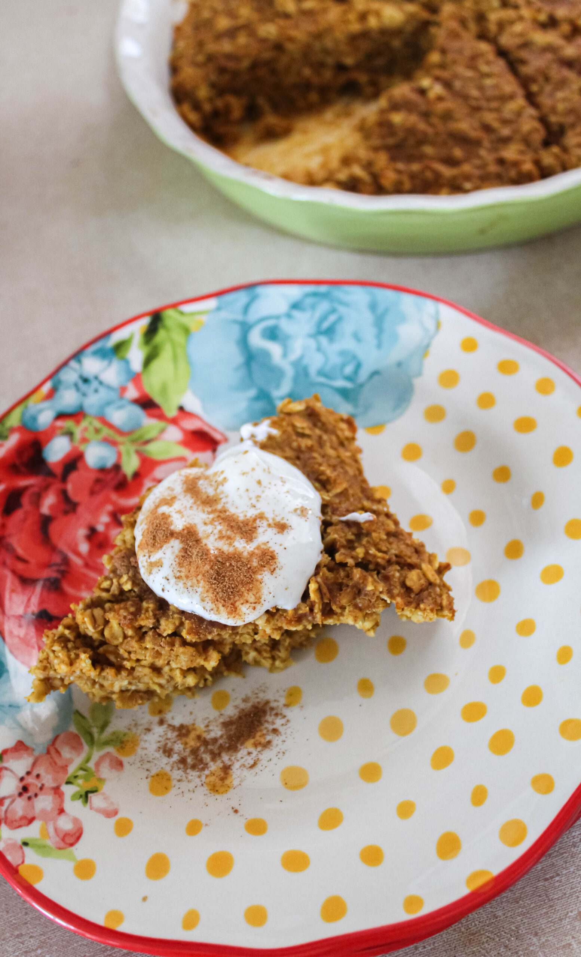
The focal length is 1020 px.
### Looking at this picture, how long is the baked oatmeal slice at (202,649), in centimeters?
12.1 centimeters

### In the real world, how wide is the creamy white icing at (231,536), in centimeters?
5.6 centimeters

